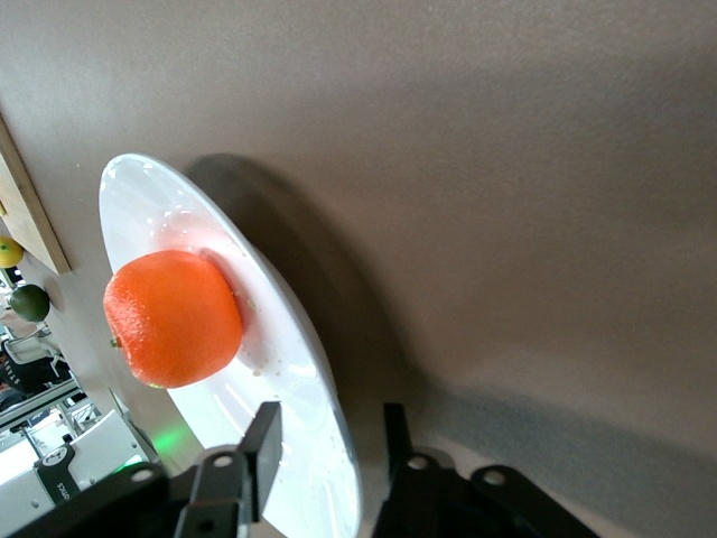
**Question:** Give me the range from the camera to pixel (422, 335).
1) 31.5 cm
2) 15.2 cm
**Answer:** 2)

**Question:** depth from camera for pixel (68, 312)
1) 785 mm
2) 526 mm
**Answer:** 1)

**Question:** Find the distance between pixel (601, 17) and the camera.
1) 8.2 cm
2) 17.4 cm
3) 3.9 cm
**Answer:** 1)

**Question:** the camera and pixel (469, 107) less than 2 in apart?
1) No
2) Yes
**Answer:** 1)

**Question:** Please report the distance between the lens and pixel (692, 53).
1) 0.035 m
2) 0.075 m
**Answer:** 2)

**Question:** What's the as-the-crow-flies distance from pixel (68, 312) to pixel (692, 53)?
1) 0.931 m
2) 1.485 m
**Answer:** 1)

